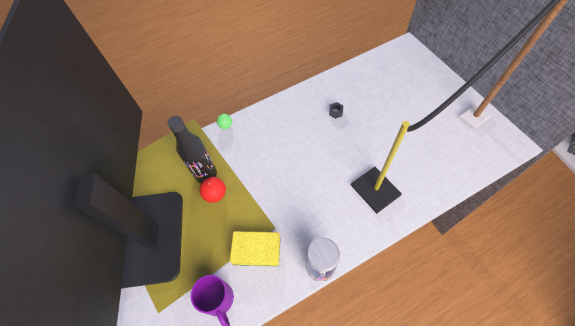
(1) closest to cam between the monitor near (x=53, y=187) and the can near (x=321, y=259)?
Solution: Should be the monitor.
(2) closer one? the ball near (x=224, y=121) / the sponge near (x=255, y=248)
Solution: The sponge is closer to the camera.
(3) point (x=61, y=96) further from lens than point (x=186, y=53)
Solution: nope
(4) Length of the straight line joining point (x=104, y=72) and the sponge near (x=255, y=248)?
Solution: Close to 49.2 cm.
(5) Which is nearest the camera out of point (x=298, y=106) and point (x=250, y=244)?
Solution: The closer one is point (x=250, y=244).
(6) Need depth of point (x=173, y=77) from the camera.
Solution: It's roughly 203.9 cm from the lens.
